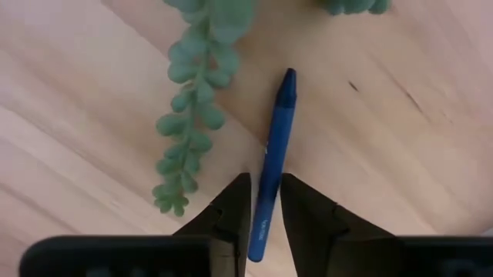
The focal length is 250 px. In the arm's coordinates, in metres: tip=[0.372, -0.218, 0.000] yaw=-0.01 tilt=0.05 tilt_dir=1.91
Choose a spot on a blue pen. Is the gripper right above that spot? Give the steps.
Blue pen: at (275, 146)
Where the gripper would land: (268, 182)
Error right in the image: about 0.001 m
Error up in the image: about 0.018 m
Image right, in the arm's axes = (cos(yaw), sin(yaw)) = (cos(-0.01), sin(-0.01)) = (1.000, -0.010)
Image up, in the arm's axes = (-sin(yaw), cos(yaw)) = (0.010, 1.000)
Move = error right * image right + error up * image up = 0.001 * (1.000, -0.010) + 0.018 * (0.010, 1.000) = (0.001, 0.018) m
Goal = tip + move = (0.372, -0.218) + (0.001, 0.018) = (0.373, -0.200) m
Length of the move = sqrt(0.001^2 + 0.018^2) = 0.018 m
Lined up (within 0.02 m)? 0.018 < 0.02, so yes
